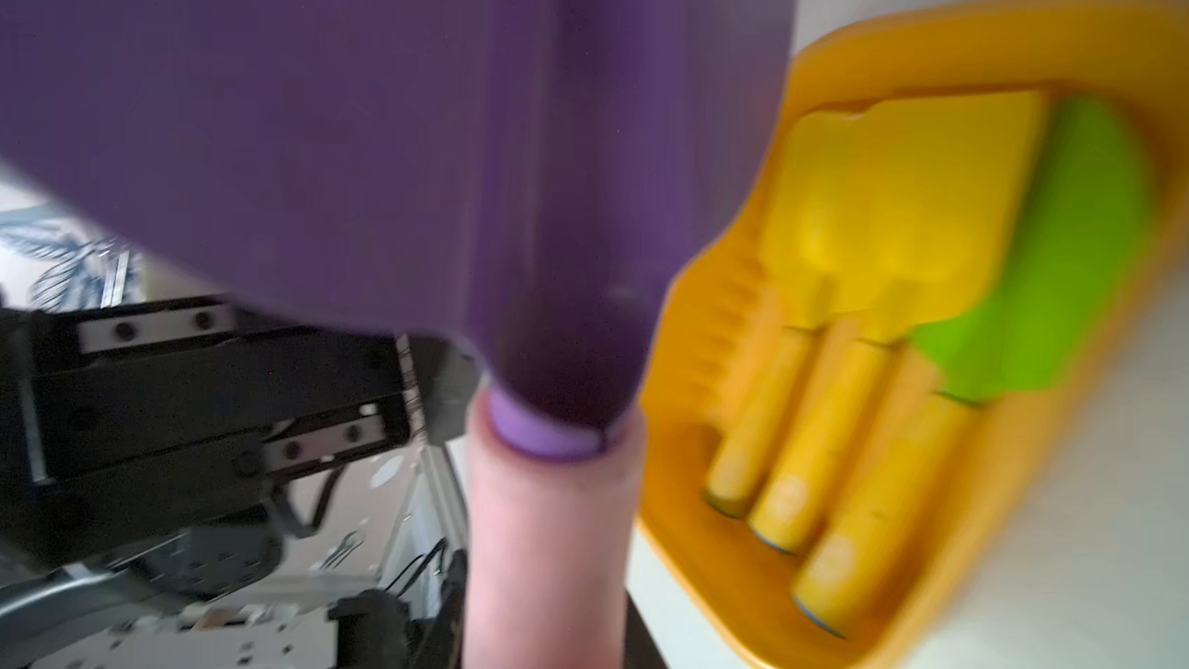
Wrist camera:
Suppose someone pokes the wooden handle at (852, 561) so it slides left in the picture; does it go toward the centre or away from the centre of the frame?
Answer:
toward the centre
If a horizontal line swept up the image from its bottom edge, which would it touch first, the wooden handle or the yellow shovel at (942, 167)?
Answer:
the wooden handle
